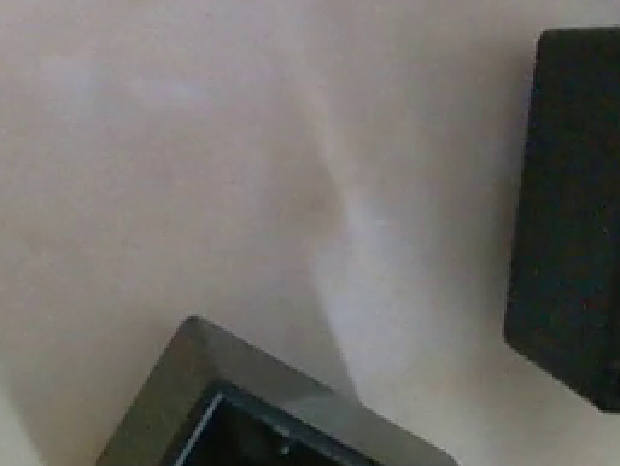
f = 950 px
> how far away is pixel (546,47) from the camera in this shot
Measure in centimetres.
9.3 cm.
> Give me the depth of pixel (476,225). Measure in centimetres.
10.0 cm.
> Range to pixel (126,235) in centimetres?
9.2 cm.
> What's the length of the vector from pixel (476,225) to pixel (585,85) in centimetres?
2.0 cm.
